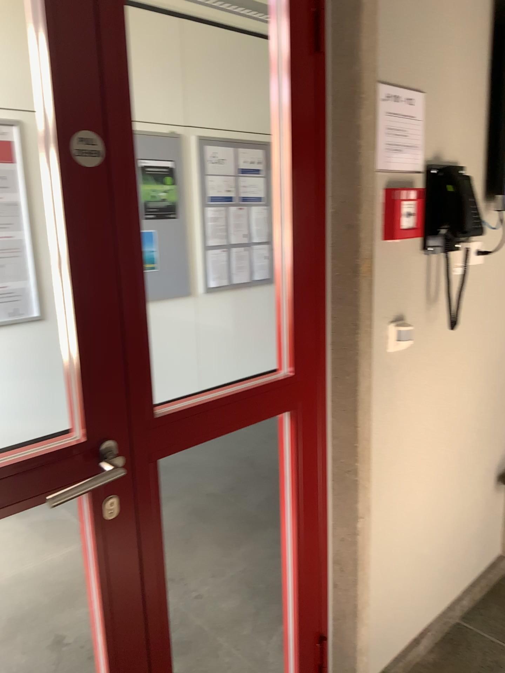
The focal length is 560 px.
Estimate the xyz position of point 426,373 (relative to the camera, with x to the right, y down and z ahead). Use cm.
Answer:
(55, 12, 179)

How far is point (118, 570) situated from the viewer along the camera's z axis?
1.12 m

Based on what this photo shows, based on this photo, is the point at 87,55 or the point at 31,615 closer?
the point at 87,55

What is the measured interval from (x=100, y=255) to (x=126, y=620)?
2.44 feet

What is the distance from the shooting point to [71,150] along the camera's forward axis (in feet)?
3.08

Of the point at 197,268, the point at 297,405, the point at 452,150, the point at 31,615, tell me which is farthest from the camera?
the point at 197,268

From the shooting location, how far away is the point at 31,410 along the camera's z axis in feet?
12.0

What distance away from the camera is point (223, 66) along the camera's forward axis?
4422 mm

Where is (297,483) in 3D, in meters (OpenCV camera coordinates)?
(0.12, 0.39, 1.49)

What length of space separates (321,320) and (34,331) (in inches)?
105

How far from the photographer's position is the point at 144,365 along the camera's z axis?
3.62 feet

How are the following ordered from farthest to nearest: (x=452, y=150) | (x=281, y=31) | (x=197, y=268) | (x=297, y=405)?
1. (x=197, y=268)
2. (x=452, y=150)
3. (x=297, y=405)
4. (x=281, y=31)

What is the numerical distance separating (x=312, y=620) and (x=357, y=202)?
1167mm

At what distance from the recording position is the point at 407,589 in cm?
190

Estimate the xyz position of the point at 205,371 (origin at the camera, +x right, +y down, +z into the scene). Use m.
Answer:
(-0.41, 0.30, 4.73)

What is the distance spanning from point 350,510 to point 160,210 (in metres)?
3.14

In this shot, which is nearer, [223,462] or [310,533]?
[310,533]

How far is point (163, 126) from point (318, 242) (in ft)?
10.1

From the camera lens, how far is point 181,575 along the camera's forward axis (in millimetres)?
2383

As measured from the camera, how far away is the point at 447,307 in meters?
1.83

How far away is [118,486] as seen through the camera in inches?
43.2

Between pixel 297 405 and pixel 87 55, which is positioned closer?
pixel 87 55

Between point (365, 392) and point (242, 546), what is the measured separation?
4.56ft
